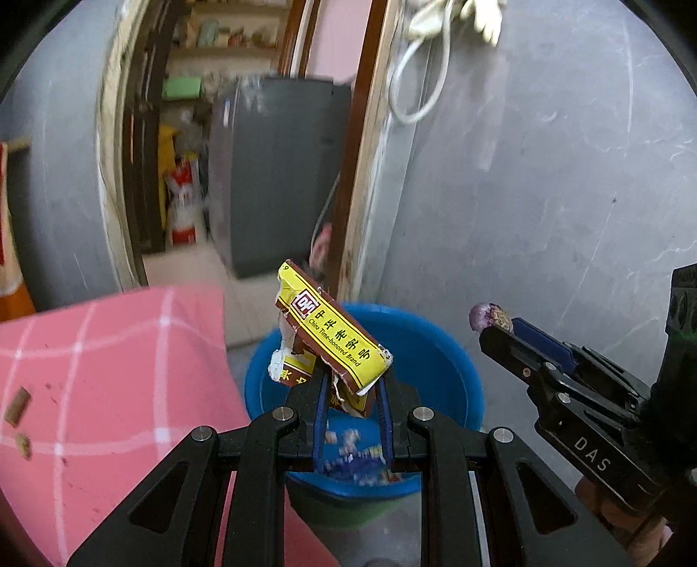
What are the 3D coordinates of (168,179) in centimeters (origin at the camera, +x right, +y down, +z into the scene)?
(-96.4, -61.1, 108.8)

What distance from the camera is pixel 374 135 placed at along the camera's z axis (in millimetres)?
672

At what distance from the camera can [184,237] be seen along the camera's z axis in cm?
127.3

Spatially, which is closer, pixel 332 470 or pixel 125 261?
pixel 332 470

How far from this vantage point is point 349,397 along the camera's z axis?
110mm

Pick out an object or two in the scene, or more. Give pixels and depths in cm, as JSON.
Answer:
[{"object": "torn box", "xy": [333, 349], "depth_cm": 10.0}]

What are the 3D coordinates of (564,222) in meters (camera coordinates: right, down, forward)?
(0.452, -0.150, 0.412)

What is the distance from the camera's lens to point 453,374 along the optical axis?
1.019 feet

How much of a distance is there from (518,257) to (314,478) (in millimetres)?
595

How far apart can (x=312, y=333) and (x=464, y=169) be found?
673 mm

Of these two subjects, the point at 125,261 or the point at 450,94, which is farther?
the point at 450,94

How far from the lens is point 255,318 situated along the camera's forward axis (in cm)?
94.8

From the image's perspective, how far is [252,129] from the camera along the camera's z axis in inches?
30.35

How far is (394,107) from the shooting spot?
1.705 ft

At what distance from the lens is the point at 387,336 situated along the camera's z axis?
38.6 centimetres

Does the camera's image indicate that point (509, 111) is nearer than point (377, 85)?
Yes

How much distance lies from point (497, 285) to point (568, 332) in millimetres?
221

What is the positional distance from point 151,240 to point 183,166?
430 millimetres
